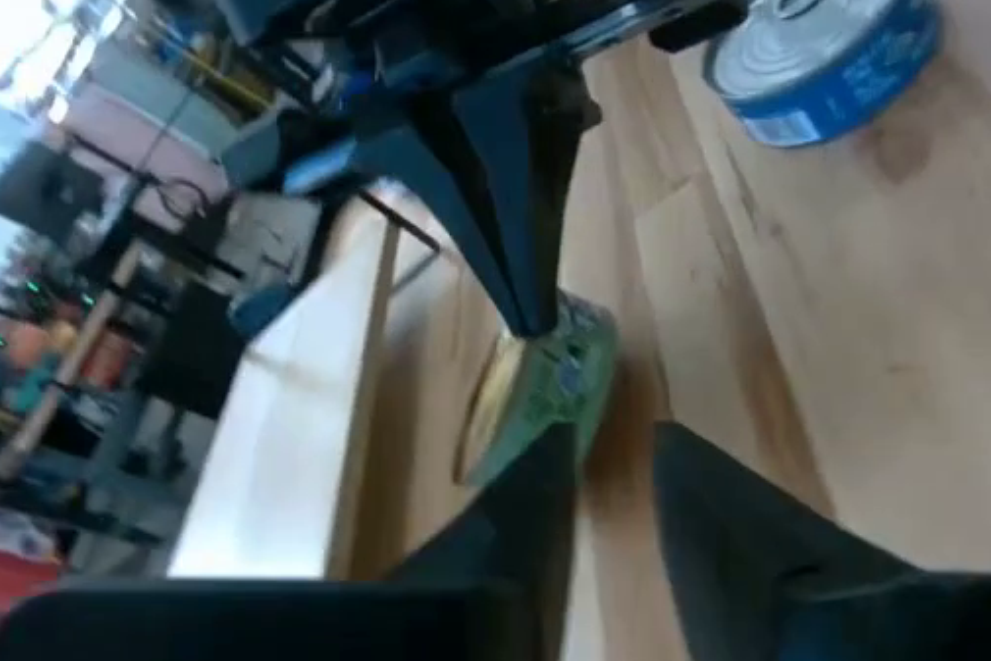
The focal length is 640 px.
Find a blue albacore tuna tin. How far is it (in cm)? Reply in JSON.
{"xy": [831, 46], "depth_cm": 22.2}
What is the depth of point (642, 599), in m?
0.21
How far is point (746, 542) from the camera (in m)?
0.07
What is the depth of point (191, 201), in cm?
403.4
